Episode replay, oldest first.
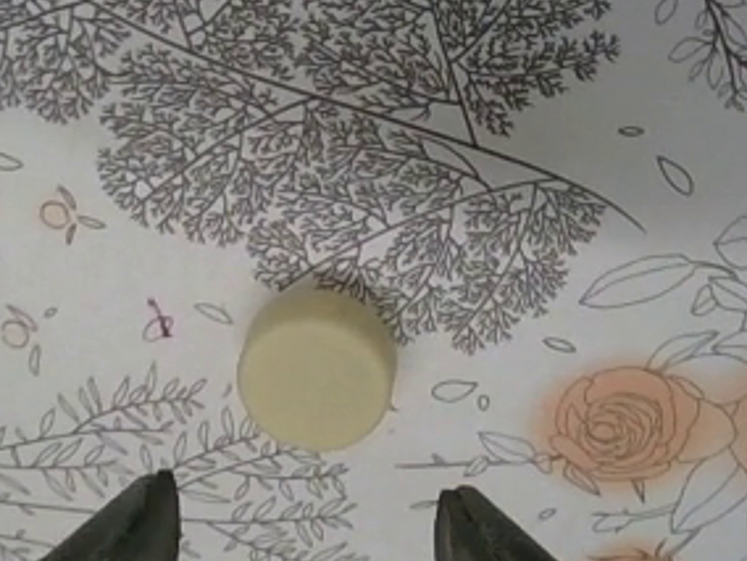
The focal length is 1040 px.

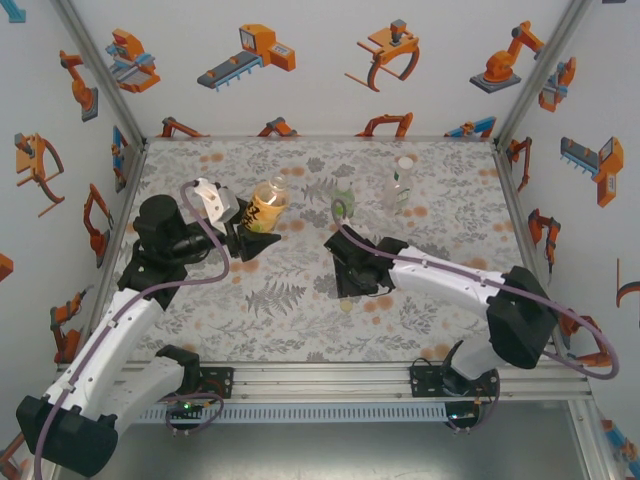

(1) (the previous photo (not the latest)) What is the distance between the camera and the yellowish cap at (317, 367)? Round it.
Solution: 0.19 metres
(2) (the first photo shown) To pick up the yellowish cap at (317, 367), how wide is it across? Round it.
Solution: 0.03 metres
